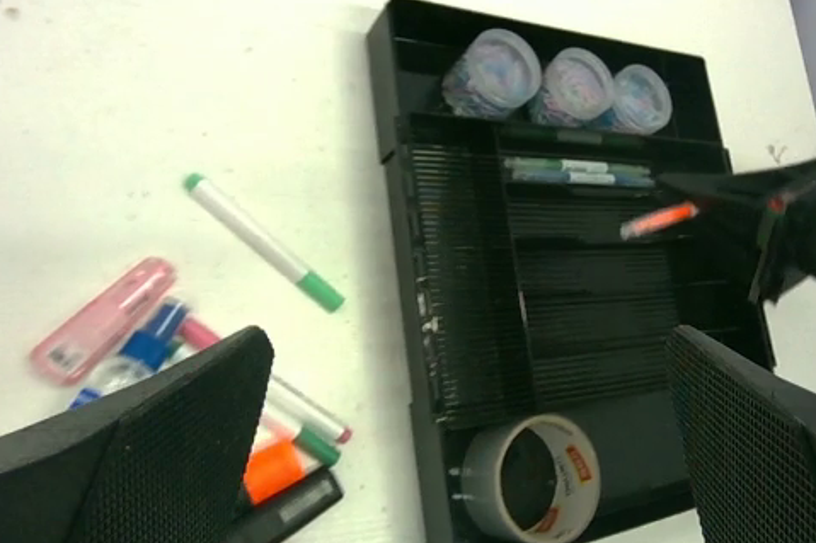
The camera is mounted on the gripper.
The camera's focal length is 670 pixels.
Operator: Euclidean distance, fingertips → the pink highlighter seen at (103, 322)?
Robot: Approx. 0.29 metres
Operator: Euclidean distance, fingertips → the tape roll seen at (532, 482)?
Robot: Approx. 0.36 metres
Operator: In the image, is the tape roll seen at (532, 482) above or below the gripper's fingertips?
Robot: Below
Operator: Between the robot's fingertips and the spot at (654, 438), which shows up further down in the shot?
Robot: The spot at (654, 438)
